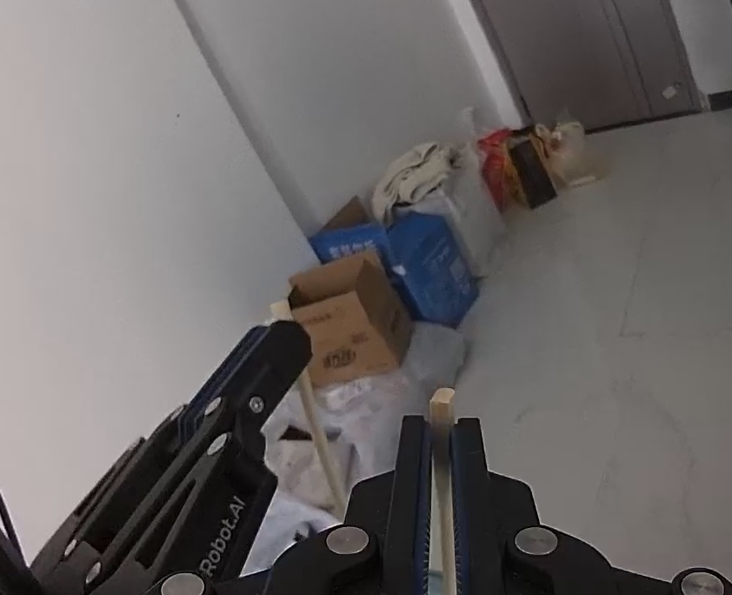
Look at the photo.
Camera-to-pixel (276,290) range? Round it.
1.3 m
Camera-to-pixel (173,113) range? Round it.
1.1 m
Camera-to-pixel (520,163) range? Round it.
1.8 m
Camera-to-pixel (329,378) range? Round it.
1.2 m
